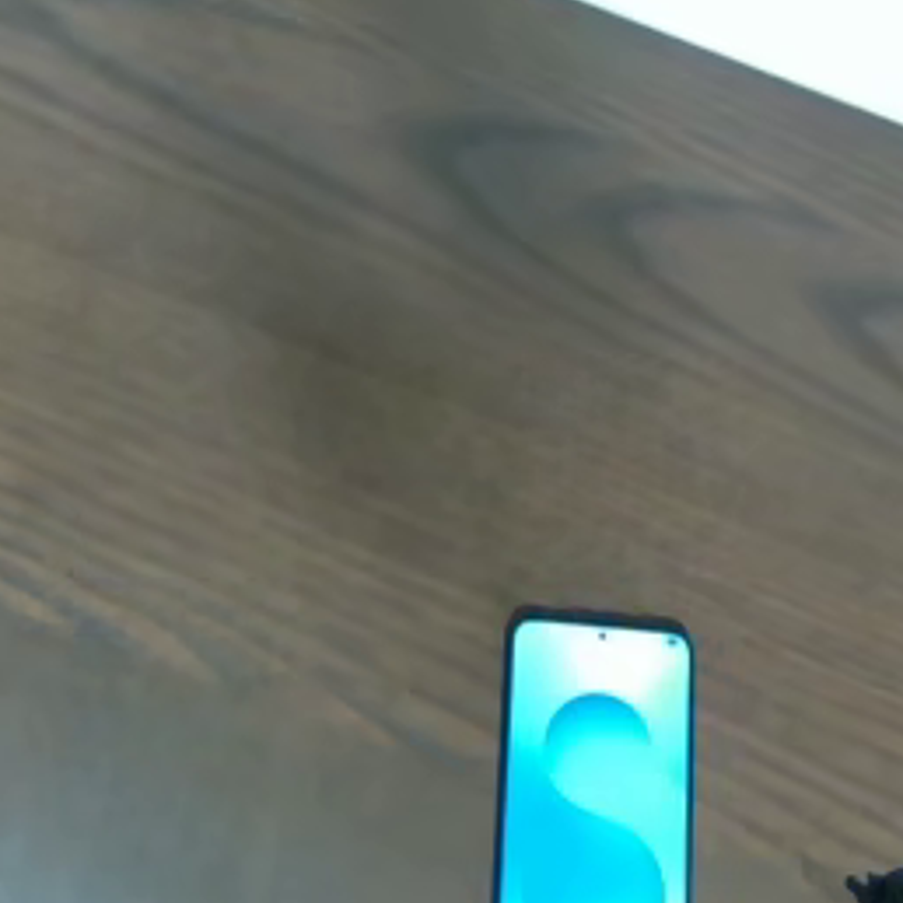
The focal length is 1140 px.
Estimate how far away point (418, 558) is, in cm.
45.7
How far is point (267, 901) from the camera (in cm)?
42.3
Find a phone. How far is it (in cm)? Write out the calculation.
Pixel: (596, 694)
Edge pixels: (500, 824), (692, 834)
Apparent size = √((692 − 500)² + (834 − 824)²) = 192 px
Real size ≈ 7.5 cm
Depth = focal length × real size / apparent size = 1140 × 7.5 / 192 = 44.5 cm
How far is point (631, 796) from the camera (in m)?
0.437
